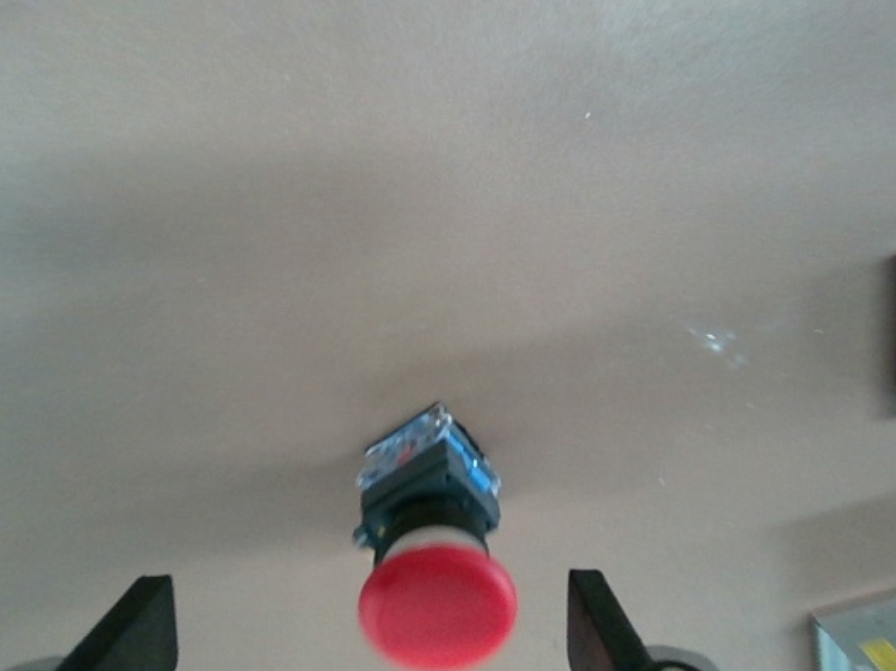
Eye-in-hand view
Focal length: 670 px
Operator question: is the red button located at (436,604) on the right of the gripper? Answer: yes
